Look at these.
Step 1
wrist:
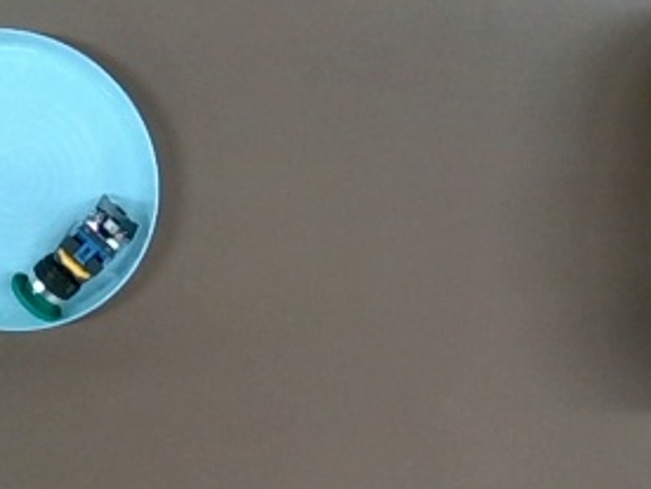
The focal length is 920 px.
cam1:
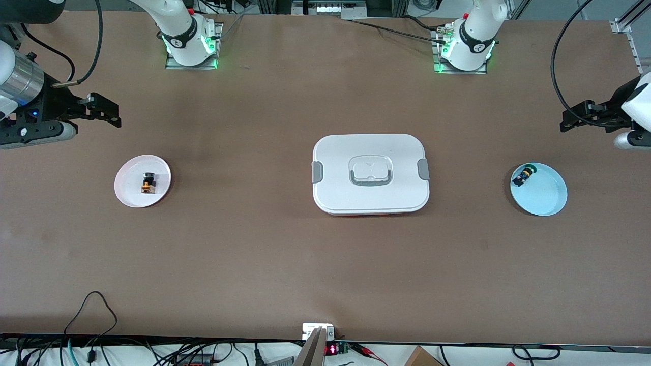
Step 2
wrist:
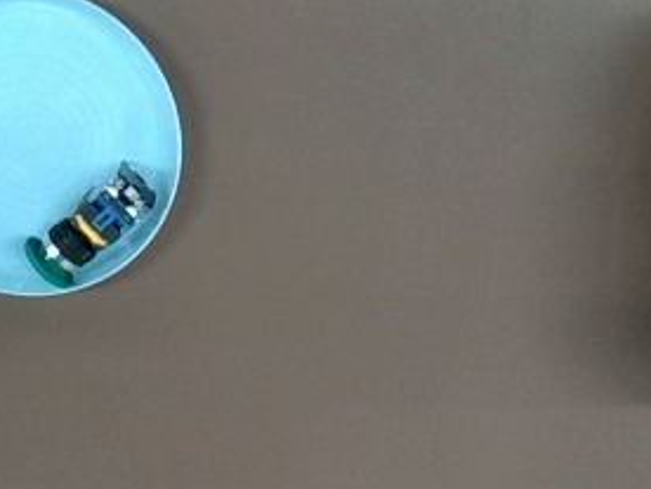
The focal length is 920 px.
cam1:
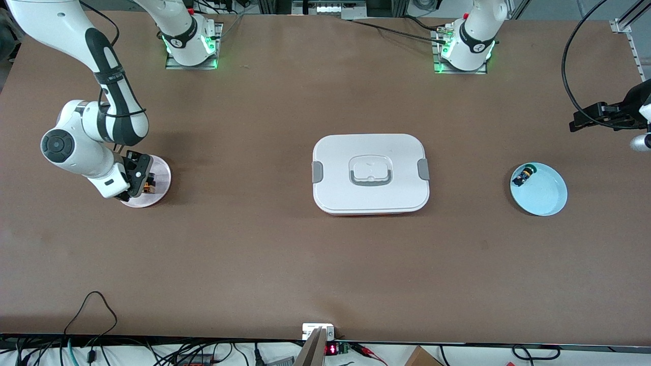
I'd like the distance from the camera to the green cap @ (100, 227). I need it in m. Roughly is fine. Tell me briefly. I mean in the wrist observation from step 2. Approximately 0.52 m.
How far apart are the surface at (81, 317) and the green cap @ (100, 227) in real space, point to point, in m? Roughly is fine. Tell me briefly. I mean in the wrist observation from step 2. It's about 0.08 m.
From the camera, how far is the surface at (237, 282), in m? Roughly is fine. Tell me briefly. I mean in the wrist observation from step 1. That's 0.58 m.
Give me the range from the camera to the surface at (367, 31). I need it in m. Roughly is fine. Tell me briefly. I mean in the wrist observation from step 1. 0.55 m, roughly.
